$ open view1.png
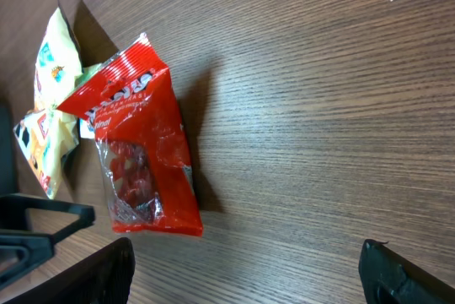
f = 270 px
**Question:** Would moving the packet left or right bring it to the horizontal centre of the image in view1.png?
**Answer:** Right.

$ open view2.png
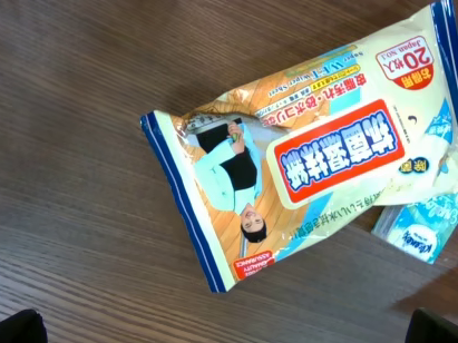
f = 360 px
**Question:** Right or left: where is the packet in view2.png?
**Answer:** Right.

